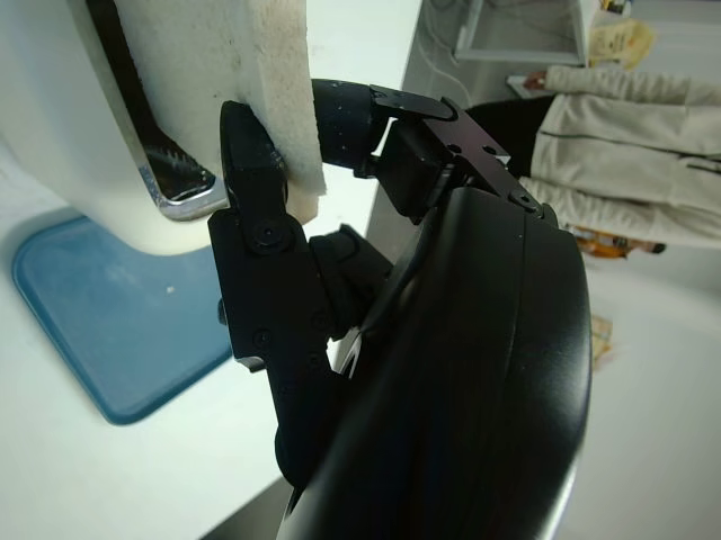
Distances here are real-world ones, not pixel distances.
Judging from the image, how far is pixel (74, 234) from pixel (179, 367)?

7.9 inches

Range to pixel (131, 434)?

15.5 inches

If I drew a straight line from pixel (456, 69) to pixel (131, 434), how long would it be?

103.8 inches

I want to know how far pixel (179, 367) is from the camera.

16.1 inches

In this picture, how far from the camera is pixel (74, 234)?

10.8 inches

